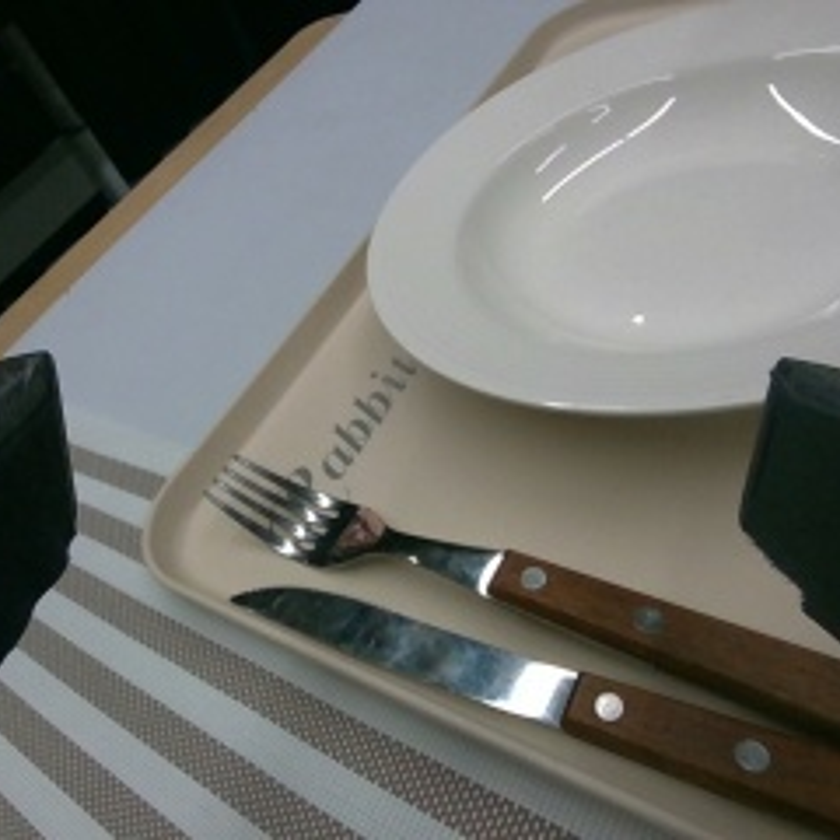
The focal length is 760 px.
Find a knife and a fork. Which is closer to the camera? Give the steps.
Knife: at (768, 768), depth ≈ 14.0 cm
Fork: at (323, 533), depth ≈ 23.7 cm
Comparison: 14.0 < 23.7
Answer: knife
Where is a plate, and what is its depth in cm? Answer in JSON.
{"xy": [782, 180], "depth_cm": 26.6}
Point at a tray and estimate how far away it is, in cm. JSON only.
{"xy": [596, 491], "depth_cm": 20.9}
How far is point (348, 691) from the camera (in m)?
0.201
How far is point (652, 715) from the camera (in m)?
0.155
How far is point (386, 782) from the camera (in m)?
0.180
